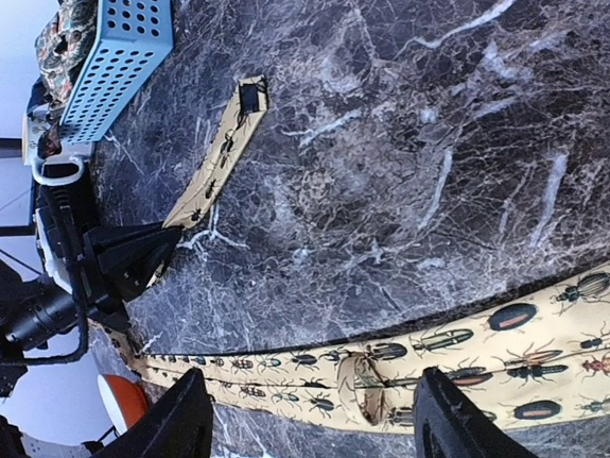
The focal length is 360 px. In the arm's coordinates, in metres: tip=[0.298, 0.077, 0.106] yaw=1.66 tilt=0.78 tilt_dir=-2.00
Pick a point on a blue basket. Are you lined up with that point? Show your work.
Blue basket: at (134, 40)
Spot straight below the gripper: (443, 293)
Gap right in the image ≈ -0.255 m
Gap up in the image ≈ 0.183 m
Image right, in the arm's axes = (cos(yaw), sin(yaw)) = (cos(1.66), sin(1.66)) = (-0.089, 0.996)
Image up, in the arm's axes = (-sin(yaw), cos(yaw)) = (-0.996, -0.089)
Move = gap right × image right + gap up × image up = -0.255 × (-0.089, 0.996) + 0.183 × (-0.996, -0.089) = (-0.160, -0.270) m
Target = tip + move = (0.298, 0.077) + (-0.160, -0.270) = (0.138, -0.193) m
Distance to move = √((-0.160)² + (-0.270)²) = 0.314 m
Lined up (within 0.02 m)? 0.314 ≥ 0.02, so no
